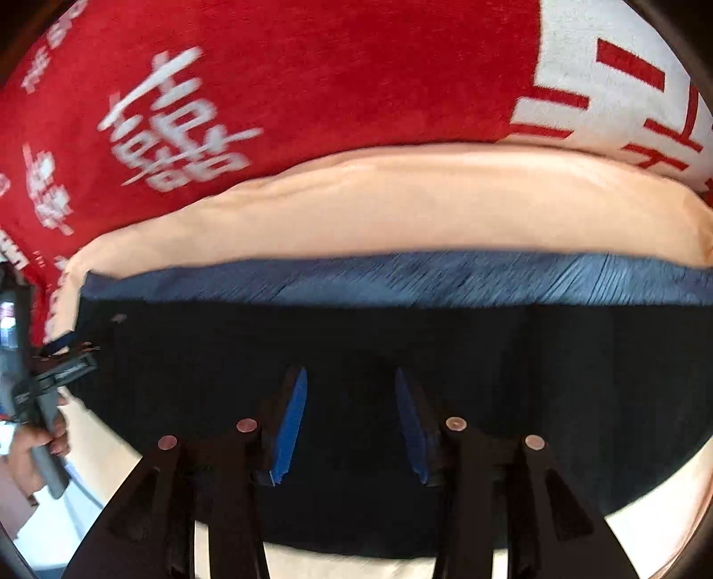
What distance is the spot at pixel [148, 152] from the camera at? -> 18.8 cm
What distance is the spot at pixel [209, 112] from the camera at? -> 15.6 cm
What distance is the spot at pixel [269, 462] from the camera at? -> 6.6 cm
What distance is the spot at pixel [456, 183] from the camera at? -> 18.1 cm
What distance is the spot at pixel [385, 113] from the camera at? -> 16.0 cm
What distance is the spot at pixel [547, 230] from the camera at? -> 15.4 cm
